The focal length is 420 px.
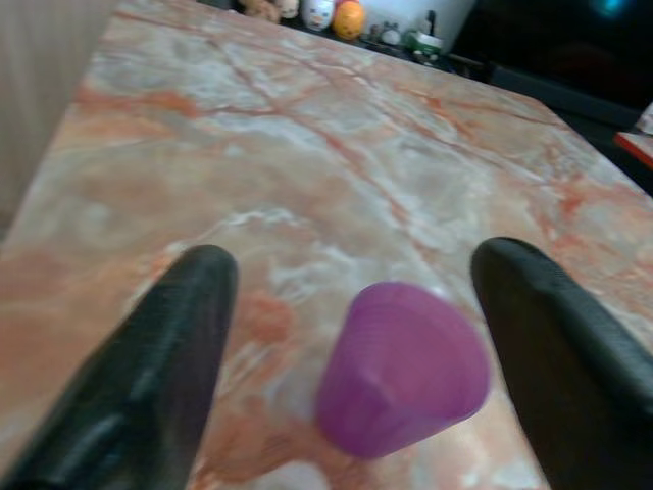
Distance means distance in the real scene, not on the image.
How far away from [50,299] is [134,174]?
5.27 inches

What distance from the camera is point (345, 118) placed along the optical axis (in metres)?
0.54

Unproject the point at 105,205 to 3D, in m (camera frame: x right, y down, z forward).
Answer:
(-0.168, -0.028, 0.309)

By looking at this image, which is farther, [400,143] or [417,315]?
[400,143]

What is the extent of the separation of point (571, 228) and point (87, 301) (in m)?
0.53

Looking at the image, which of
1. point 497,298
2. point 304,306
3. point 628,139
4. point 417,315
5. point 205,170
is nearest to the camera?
point 497,298

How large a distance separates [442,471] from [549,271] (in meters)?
0.20

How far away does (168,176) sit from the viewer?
1.160ft

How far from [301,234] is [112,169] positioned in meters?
0.16

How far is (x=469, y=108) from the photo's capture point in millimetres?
737

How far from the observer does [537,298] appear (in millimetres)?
77

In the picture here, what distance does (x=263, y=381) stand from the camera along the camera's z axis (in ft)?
0.81

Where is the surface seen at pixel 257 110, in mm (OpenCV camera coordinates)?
(-83, -155, 482)

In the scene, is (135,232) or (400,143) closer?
(135,232)

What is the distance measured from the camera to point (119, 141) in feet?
1.20

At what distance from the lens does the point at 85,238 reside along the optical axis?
0.28 metres

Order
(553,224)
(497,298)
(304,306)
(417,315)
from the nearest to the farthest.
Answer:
(497,298) < (417,315) < (304,306) < (553,224)

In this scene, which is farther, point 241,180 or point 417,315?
point 241,180

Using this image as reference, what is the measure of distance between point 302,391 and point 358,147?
1.052 feet

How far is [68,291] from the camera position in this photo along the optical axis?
25.2cm

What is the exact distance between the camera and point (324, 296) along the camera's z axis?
30.9 centimetres

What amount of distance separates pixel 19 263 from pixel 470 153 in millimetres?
535

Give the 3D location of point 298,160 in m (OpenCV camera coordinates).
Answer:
(-0.031, -0.086, 0.432)
